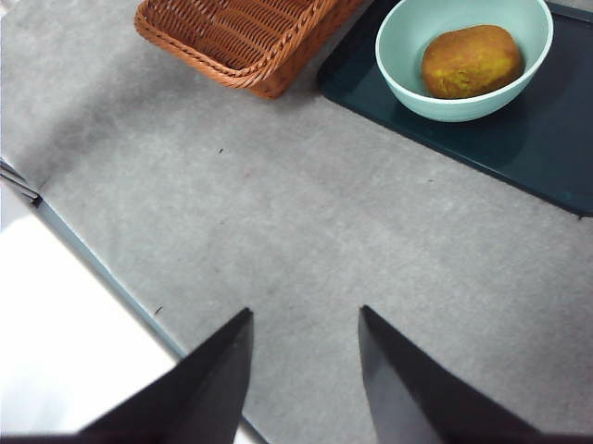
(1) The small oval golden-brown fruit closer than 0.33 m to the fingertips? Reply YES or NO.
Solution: YES
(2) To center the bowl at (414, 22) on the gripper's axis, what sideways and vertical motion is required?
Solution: right: 0.090 m; up: 0.099 m
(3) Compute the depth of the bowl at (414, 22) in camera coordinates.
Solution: 0.342 m
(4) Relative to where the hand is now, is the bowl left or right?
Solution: right
